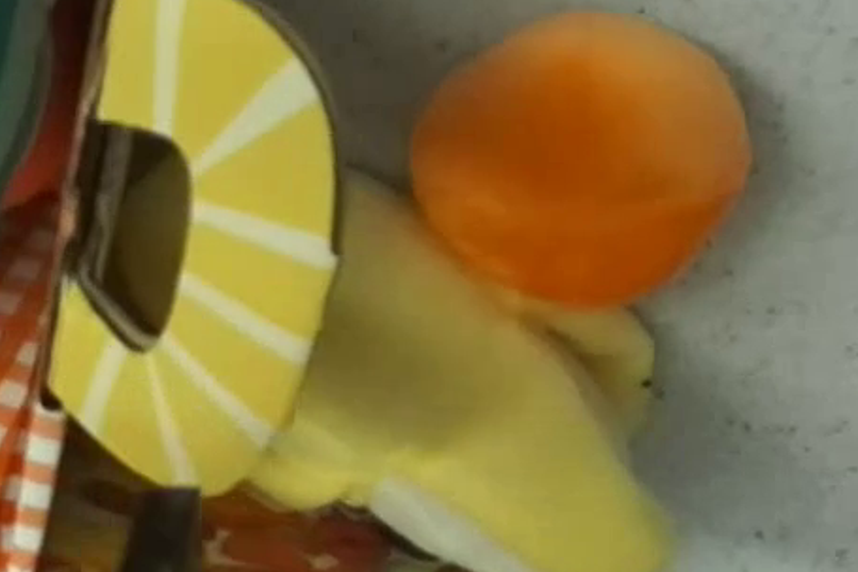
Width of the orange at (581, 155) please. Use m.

0.055 meters

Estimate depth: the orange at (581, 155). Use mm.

240 millimeters

